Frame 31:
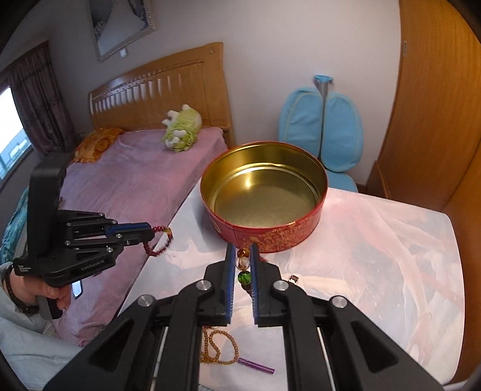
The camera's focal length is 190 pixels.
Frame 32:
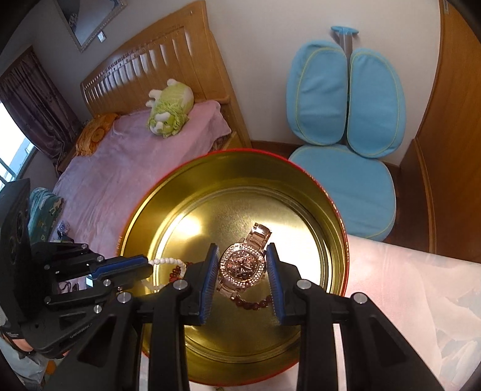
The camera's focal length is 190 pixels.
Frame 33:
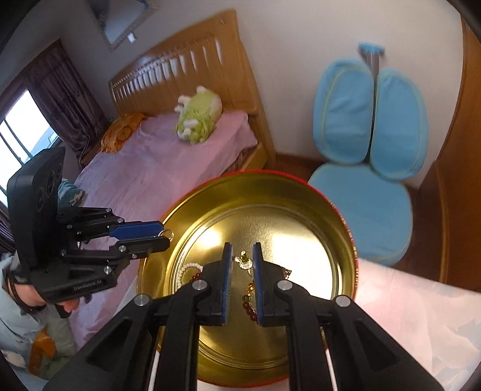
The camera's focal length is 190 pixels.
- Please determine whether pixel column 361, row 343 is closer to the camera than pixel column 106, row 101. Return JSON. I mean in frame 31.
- {"answer": true}
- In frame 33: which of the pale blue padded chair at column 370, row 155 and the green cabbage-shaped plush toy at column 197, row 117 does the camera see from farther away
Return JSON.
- {"answer": "green cabbage-shaped plush toy"}
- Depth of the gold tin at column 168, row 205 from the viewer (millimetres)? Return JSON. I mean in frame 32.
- {"answer_mm": 275}
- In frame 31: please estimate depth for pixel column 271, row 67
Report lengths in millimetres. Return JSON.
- {"answer_mm": 913}
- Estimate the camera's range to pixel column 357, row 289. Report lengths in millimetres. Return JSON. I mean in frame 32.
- {"answer_mm": 176}
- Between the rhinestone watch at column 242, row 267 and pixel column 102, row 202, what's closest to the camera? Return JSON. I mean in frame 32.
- {"answer": "rhinestone watch at column 242, row 267"}
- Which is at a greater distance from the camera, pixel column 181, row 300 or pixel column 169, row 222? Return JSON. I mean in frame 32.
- {"answer": "pixel column 169, row 222"}
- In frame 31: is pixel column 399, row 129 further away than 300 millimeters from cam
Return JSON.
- {"answer": true}
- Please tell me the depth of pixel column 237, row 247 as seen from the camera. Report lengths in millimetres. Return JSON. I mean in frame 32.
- {"answer_mm": 124}
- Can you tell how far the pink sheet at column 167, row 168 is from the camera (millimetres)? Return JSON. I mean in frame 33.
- {"answer_mm": 870}
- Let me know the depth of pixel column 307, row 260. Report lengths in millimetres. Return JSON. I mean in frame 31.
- {"answer_mm": 318}
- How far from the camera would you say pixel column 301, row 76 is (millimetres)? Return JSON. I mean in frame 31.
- {"answer_mm": 894}
